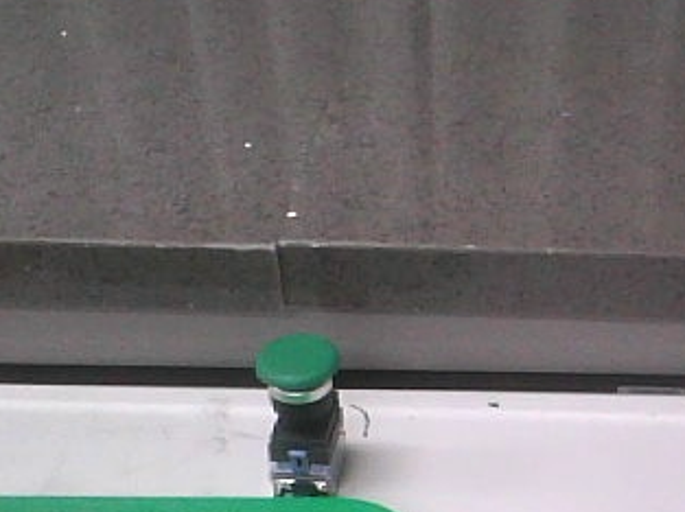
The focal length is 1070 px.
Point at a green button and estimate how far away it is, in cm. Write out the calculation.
Pixel: (298, 362)
Opposite edges: (257, 363), (338, 363)
Span in pixels = 338 - 257 = 81 px
True span: about 3.6 cm
Depth = focal length * true span / span in pixels = 1070 * 3.6 / 81 = 47.6 cm
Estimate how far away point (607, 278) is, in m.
0.542
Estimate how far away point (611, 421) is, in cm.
57.2
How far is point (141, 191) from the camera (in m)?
0.572
